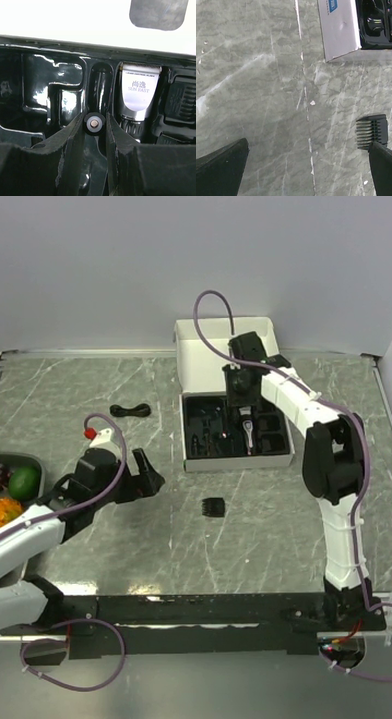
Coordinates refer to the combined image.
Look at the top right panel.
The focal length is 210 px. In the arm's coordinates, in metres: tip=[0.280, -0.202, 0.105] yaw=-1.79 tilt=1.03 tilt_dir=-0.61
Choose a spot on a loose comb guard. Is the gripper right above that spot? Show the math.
Loose comb guard: pixel (371, 131)
Going straight down, the gripper lands at: (265, 138)
Gap right in the image ~ 0.154 m
Gap up in the image ~ 0.009 m
Image right, in the arm's axes = (cos(yaw), sin(yaw)) = (cos(-1.79), sin(-1.79)) = (-0.217, -0.976)
Image up, in the arm's axes = (-sin(yaw), cos(yaw)) = (0.976, -0.217)
Move = gap right * image right + gap up * image up = 0.154 * (-0.217, -0.976) + 0.009 * (0.976, -0.217) = (-0.025, -0.152) m
Target = tip + move = (0.280, -0.202) + (-0.025, -0.152) = (0.255, -0.354) m
Length of the move = sqrt((-0.025)**2 + (-0.152)**2) = 0.154 m
Lined up (within 0.02 m)? 0.154 >= 0.02, so no
